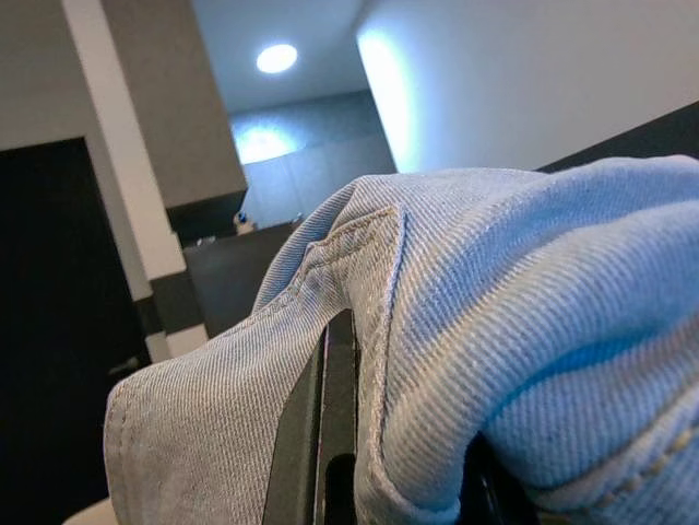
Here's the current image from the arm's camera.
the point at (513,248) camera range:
67 millimeters.
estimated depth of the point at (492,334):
60 millimeters.
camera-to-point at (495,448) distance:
64 millimeters.
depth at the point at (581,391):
62 millimeters.
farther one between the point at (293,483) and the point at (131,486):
The point at (131,486).
